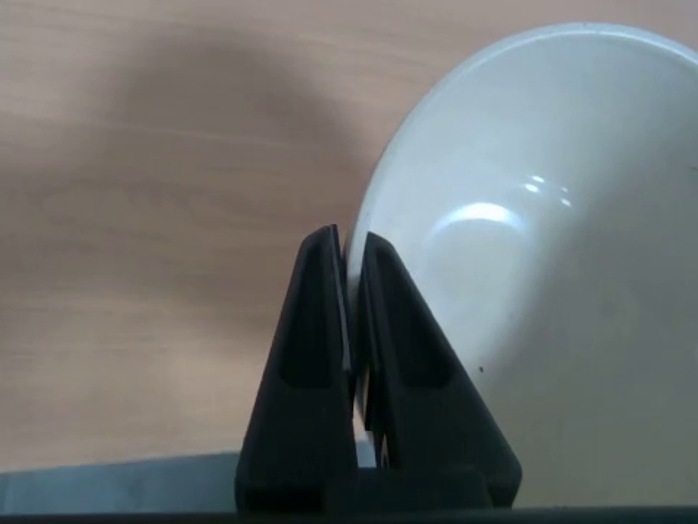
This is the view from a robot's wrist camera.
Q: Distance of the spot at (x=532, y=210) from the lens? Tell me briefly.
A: Seen from the camera, the spot at (x=532, y=210) lies at a depth of 179 millimeters.
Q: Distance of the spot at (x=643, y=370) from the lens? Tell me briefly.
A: Seen from the camera, the spot at (x=643, y=370) lies at a depth of 174 millimeters.
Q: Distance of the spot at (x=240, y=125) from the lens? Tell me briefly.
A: Seen from the camera, the spot at (x=240, y=125) lies at a depth of 253 millimeters.
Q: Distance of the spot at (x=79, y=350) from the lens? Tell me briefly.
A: Seen from the camera, the spot at (x=79, y=350) lies at a depth of 196 millimeters.
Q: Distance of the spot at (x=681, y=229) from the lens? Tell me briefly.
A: Seen from the camera, the spot at (x=681, y=229) lies at a depth of 169 millimeters.
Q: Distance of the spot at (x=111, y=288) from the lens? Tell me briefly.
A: Seen from the camera, the spot at (x=111, y=288) lies at a depth of 207 millimeters.
